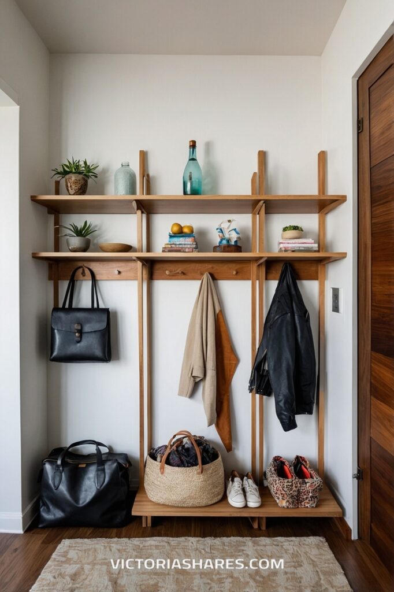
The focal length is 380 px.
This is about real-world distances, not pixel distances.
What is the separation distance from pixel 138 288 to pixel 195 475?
106 centimetres

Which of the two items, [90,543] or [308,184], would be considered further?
[308,184]

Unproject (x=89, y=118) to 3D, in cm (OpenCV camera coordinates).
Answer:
(-65, -108, 232)

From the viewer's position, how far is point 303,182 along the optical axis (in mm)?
2316

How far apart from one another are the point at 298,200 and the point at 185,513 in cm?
173

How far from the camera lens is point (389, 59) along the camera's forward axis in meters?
1.56

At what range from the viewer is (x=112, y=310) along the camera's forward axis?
234cm

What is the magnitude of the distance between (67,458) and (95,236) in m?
1.29

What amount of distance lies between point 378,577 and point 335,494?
1.63 feet

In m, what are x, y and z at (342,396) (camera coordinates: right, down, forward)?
(0.76, 0.52, 1.99)

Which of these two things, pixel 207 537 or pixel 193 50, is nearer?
pixel 207 537

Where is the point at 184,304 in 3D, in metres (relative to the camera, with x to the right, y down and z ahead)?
(-0.08, 0.05, 2.34)

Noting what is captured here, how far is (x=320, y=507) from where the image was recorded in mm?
1980

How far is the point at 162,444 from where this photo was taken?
7.68 ft

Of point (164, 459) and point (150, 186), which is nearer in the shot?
point (164, 459)

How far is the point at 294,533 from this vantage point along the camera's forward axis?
1964 mm

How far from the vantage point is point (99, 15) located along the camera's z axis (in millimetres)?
2008

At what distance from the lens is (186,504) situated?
198 cm

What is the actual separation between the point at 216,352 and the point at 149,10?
187cm

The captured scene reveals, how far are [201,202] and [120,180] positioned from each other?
48 cm

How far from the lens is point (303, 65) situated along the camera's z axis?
2314 millimetres
